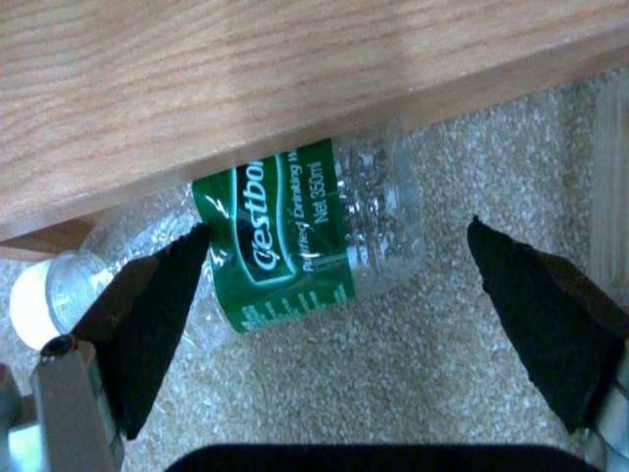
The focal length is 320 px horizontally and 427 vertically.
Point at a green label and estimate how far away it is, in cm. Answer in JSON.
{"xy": [272, 210], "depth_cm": 11.5}
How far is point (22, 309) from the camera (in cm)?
14.0
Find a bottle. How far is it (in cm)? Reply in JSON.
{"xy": [315, 223], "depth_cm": 11.4}
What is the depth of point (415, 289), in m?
0.166
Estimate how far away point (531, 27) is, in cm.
10.2
